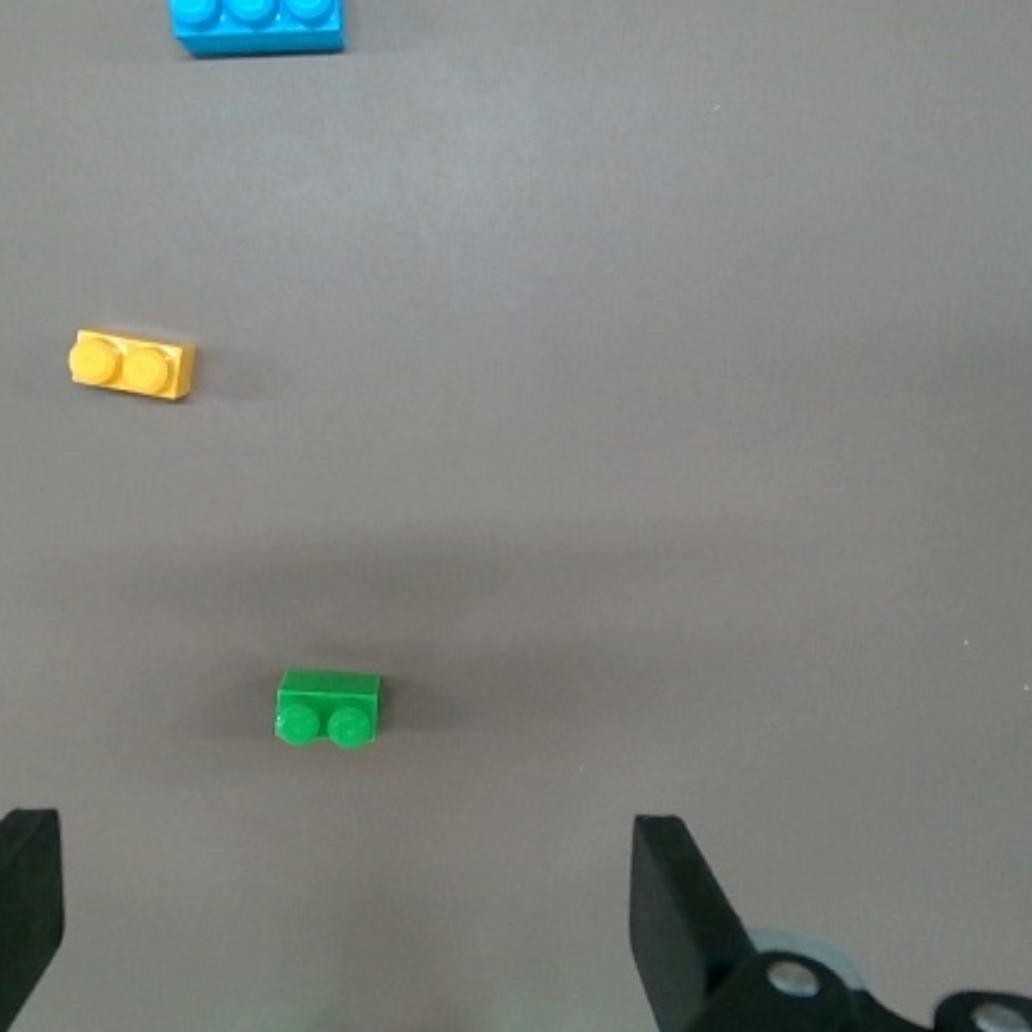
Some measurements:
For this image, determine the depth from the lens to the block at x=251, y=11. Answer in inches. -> Estimated at 20.8in.
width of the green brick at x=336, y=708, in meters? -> The green brick at x=336, y=708: about 0.040m.
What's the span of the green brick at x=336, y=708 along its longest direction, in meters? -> Best guess, 0.063m.
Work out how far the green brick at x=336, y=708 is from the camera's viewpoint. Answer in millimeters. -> Roughly 599mm.
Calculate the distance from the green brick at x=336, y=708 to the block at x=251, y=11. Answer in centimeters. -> Estimated: 40.7cm.
